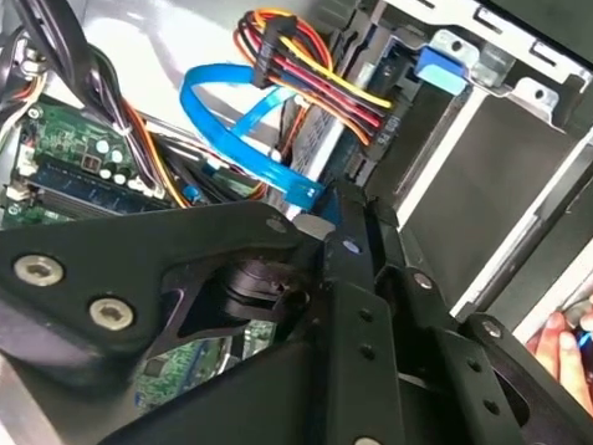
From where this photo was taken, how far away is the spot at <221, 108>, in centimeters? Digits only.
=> 33.6
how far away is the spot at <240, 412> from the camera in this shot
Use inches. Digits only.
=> 2.7
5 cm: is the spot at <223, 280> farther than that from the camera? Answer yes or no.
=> Yes.
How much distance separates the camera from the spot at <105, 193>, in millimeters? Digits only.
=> 328
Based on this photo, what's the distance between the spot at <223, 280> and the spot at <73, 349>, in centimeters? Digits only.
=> 4.4
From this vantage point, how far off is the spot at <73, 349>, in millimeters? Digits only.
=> 65
